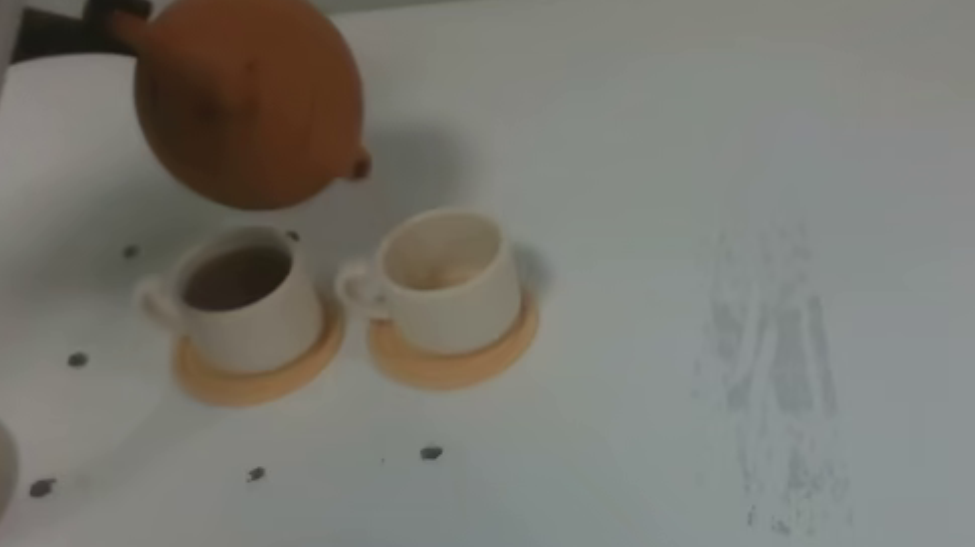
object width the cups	6 centimetres
